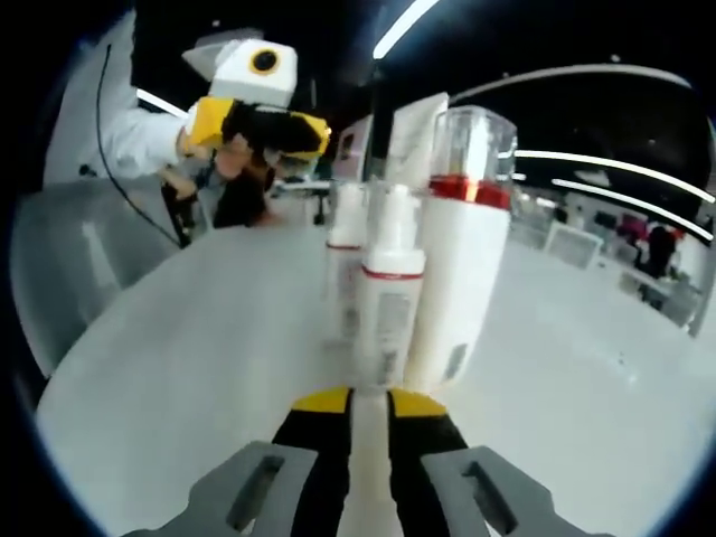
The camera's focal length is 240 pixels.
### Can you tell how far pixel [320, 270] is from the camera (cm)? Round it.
34

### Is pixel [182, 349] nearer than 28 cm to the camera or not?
Yes

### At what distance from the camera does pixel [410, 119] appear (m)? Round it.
0.14

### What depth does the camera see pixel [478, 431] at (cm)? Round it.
11

